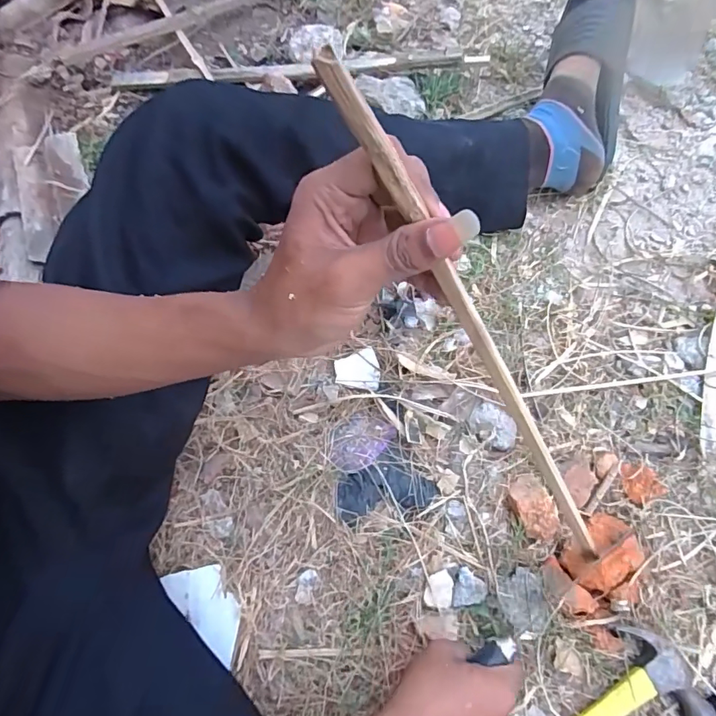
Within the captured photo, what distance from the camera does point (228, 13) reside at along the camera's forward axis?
31.22 inches

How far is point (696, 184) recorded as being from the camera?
0.606m

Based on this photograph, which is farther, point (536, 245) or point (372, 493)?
point (536, 245)

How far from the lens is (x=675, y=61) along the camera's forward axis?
68.4 centimetres

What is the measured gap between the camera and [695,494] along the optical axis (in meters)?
0.439

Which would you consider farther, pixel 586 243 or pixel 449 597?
pixel 586 243

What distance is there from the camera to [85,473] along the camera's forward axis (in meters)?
0.388

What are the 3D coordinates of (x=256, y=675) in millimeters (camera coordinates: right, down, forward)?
(-82, 271, 406)

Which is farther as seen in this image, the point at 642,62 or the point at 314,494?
the point at 642,62

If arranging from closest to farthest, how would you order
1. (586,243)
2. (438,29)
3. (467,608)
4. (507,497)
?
(467,608)
(507,497)
(586,243)
(438,29)

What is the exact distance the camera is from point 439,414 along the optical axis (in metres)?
0.487

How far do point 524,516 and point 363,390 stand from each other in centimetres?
21.3

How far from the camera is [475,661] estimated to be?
13.44 inches

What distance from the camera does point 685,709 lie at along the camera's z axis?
1.151ft

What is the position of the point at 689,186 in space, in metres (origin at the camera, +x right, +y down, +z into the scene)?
(0.465, -0.238, 0.606)

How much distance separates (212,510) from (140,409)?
13.2 centimetres

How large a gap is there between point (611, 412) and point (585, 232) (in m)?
0.242

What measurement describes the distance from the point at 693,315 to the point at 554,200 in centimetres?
22.7

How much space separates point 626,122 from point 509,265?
0.317 meters

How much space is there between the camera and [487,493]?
451mm

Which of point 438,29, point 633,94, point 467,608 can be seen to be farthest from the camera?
point 438,29

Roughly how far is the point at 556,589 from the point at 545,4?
2.987ft

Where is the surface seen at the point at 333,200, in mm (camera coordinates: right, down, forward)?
(-9, -72, 221)
